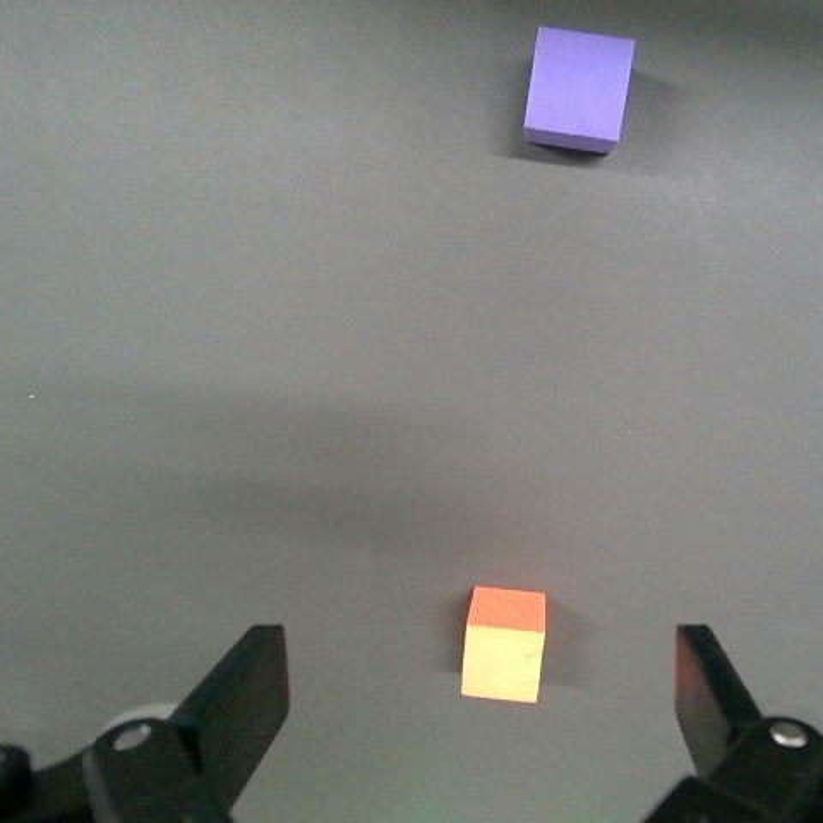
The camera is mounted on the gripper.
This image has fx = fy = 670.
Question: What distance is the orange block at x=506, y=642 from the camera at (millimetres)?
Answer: The orange block at x=506, y=642 sits about 501 millimetres away.

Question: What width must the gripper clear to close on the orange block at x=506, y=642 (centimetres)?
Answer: Roughly 6.2 centimetres.

